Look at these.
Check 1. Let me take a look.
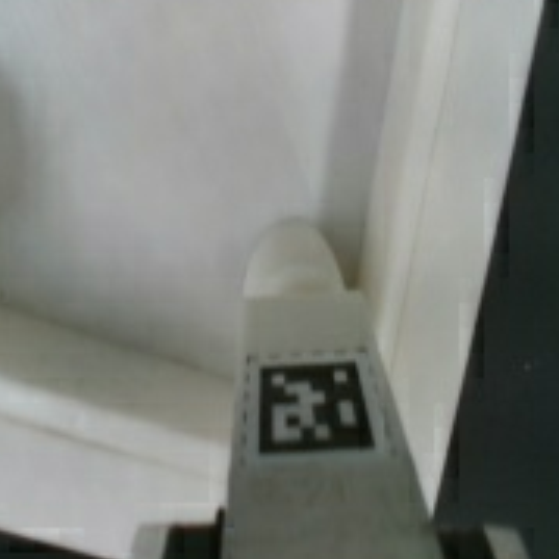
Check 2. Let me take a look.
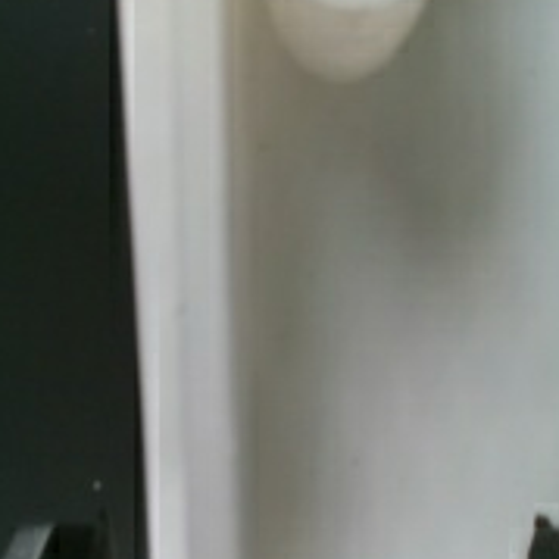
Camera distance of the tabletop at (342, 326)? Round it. 12 cm
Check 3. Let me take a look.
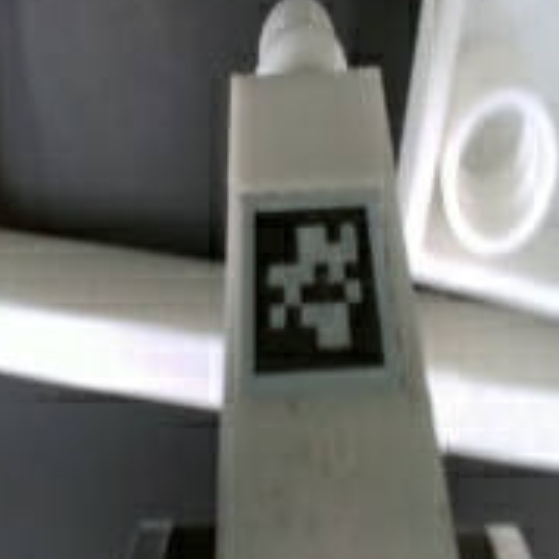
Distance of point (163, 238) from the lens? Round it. 21 cm
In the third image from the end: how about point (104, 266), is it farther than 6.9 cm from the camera yes
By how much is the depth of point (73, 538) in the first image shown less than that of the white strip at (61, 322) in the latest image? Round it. 5 cm
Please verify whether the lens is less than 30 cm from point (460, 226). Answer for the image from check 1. yes
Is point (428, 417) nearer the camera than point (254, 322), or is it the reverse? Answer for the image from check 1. point (254, 322)
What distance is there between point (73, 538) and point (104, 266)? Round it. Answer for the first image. 5 cm
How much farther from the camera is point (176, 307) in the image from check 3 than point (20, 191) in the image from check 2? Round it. 5 cm
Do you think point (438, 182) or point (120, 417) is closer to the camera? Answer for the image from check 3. point (438, 182)
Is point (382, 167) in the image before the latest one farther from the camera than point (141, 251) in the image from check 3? no
